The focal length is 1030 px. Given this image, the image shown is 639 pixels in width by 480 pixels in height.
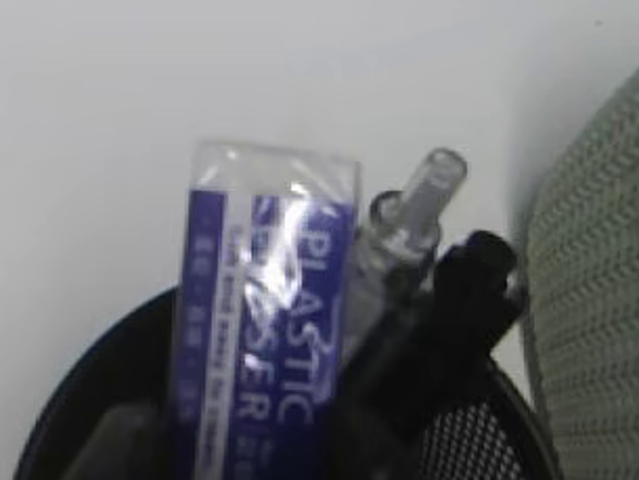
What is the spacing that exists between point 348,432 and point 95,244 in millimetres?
150

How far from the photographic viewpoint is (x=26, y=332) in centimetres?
23.8

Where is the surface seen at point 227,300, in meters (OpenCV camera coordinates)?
(-0.010, 0.007, 0.115)

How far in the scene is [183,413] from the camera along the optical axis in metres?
0.113

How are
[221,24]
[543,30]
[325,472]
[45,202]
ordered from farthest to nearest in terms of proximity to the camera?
[543,30] > [221,24] > [45,202] > [325,472]

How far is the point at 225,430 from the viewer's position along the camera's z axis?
0.112 m

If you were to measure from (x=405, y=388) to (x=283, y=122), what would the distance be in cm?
13.6

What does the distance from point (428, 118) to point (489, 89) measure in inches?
0.83

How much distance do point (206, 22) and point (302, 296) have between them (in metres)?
0.171

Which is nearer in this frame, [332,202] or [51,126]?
[332,202]

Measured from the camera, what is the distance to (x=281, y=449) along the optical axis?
11.2 cm

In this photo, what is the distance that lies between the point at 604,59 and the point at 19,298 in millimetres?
178

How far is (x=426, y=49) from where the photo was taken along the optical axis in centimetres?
28.9

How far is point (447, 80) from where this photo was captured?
28.9cm

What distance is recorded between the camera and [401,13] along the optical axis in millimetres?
290

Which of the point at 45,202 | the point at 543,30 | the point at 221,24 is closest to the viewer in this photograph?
the point at 45,202

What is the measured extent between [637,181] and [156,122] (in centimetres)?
11.7

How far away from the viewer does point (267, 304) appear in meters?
0.115

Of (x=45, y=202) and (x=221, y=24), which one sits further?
(x=221, y=24)

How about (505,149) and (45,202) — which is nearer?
(45,202)

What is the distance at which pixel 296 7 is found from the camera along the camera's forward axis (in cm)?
28.0

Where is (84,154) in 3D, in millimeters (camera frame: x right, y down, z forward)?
(-59, -21, 253)

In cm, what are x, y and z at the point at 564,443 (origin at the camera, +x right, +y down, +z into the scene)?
(5.8, 4.8, 25.5)
